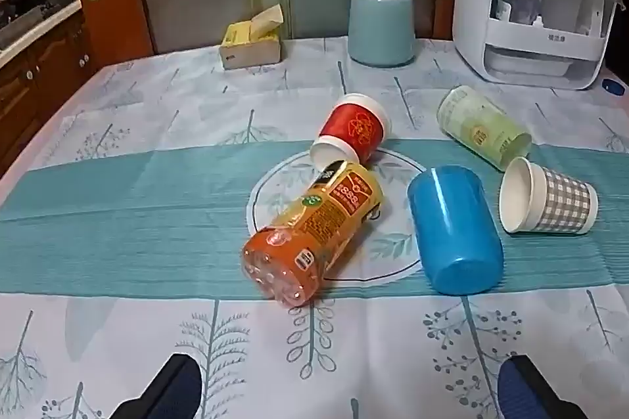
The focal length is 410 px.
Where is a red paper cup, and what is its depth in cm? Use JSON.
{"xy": [352, 128], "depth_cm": 39.4}
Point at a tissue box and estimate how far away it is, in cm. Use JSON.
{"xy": [252, 43], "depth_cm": 59.6}
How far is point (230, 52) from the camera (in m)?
0.602
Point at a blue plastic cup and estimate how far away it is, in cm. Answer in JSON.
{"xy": [456, 233], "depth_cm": 30.4}
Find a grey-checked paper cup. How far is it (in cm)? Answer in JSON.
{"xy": [548, 197], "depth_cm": 32.8}
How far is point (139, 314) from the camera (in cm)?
31.6
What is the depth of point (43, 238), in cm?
37.7
